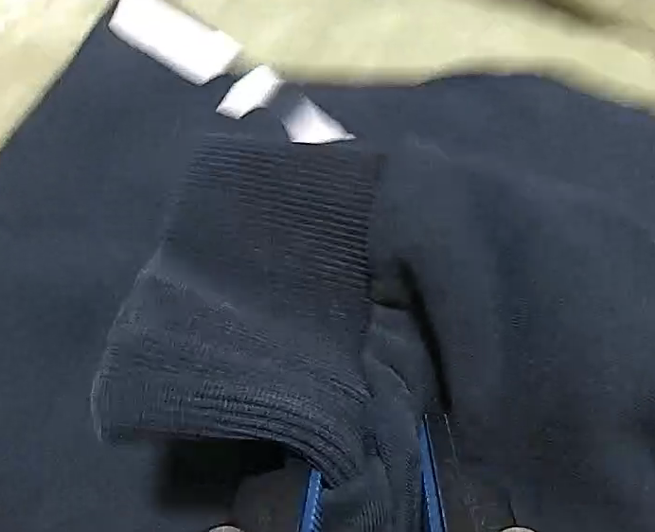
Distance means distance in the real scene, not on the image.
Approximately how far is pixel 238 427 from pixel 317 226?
49 mm

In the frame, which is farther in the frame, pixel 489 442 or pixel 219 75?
pixel 219 75

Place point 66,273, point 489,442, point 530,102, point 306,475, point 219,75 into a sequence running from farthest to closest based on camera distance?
1. point 530,102
2. point 219,75
3. point 66,273
4. point 489,442
5. point 306,475

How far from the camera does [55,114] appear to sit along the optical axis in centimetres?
19.4

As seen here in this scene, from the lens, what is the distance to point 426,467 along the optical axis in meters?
0.10

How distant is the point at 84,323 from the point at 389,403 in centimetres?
8.7

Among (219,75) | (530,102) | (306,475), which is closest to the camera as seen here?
(306,475)

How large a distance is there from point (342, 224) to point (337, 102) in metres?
0.13

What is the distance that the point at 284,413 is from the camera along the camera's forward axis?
0.334 feet

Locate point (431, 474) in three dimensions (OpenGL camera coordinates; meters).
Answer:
(0.018, -0.036, -0.096)

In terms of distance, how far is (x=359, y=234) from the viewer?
0.13 m

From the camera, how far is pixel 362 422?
0.11m

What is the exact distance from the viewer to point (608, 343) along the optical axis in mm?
132

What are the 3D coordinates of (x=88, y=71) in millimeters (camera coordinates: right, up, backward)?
(-93, 75, -205)

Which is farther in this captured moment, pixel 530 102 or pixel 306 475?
pixel 530 102

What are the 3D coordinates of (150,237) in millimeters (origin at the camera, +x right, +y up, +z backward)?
(-52, 9, -167)

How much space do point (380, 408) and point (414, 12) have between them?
29.5 centimetres

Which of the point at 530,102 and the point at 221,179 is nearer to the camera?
the point at 221,179

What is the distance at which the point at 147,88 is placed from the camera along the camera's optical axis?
0.659 ft

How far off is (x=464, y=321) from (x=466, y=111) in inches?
5.45

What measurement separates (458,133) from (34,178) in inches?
6.31

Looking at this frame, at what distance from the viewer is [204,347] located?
0.11 metres

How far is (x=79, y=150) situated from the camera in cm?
18.5
